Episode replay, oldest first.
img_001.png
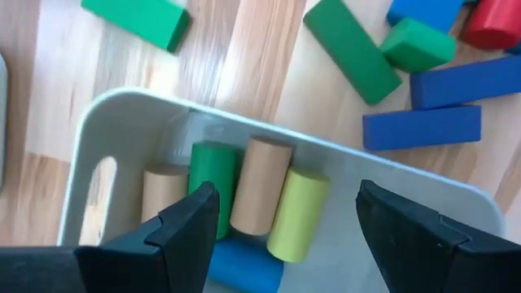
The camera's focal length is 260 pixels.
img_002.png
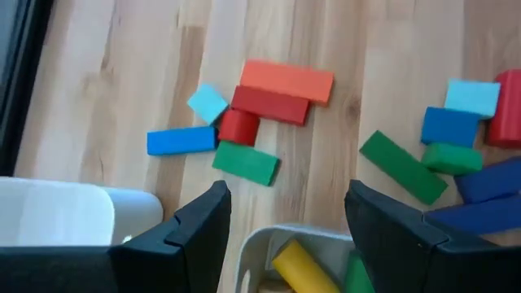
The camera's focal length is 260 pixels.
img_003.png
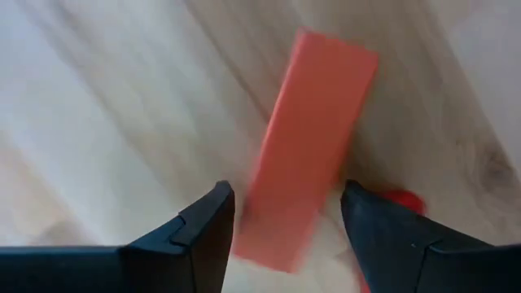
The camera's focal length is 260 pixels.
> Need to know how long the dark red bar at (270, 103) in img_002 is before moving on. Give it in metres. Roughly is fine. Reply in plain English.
Based on the photo, the length of the dark red bar at (270, 103) in img_002 is estimated at 0.08 metres.
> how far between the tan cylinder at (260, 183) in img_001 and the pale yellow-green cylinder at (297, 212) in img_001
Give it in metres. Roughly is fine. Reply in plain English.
The tan cylinder at (260, 183) in img_001 and the pale yellow-green cylinder at (297, 212) in img_001 are 0.03 metres apart.
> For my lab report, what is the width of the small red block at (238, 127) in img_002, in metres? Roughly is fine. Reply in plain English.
For the small red block at (238, 127) in img_002, the width is 0.04 metres.
